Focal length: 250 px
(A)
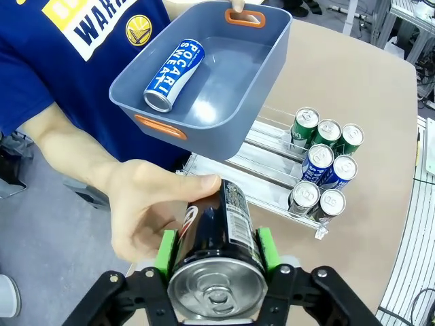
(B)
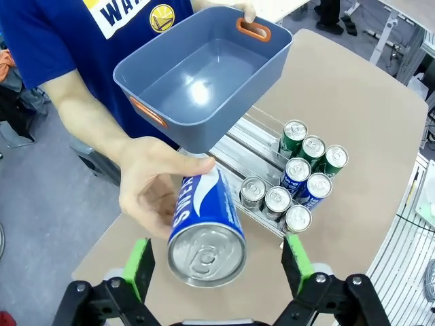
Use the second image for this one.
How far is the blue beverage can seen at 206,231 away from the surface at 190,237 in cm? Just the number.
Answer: 1.2
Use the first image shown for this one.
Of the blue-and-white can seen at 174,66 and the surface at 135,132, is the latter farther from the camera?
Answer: yes
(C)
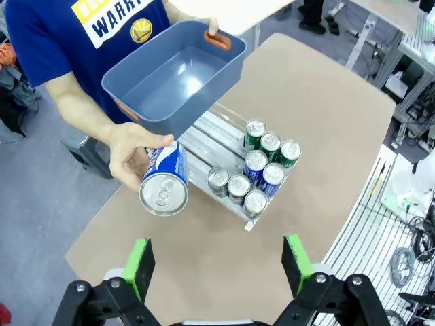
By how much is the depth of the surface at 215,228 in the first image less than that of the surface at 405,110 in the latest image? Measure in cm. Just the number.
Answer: 141.2
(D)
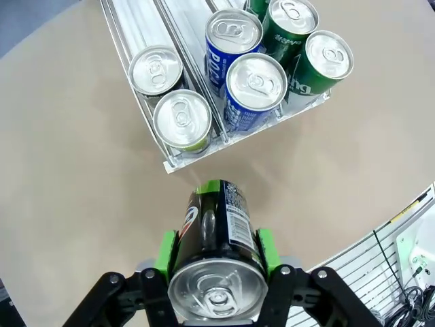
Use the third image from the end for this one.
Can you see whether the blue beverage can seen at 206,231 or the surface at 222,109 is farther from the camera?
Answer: surface at 222,109
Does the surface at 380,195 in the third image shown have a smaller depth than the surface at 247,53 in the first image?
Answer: no
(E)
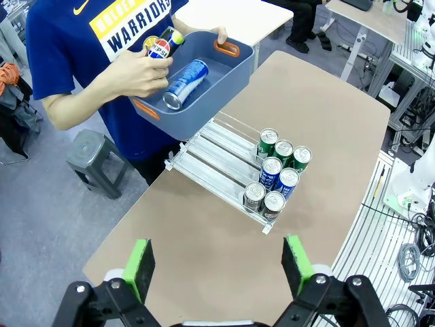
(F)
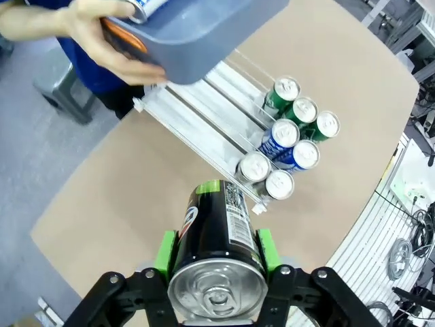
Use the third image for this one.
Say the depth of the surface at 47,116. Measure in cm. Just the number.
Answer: 190.1
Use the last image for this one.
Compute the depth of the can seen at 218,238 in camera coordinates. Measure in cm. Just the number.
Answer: 11.6
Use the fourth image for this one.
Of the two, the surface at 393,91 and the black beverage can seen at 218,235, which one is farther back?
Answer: surface at 393,91
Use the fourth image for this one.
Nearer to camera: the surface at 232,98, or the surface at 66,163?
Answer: surface at 232,98
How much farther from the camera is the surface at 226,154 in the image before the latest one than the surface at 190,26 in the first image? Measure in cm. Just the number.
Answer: 37.6
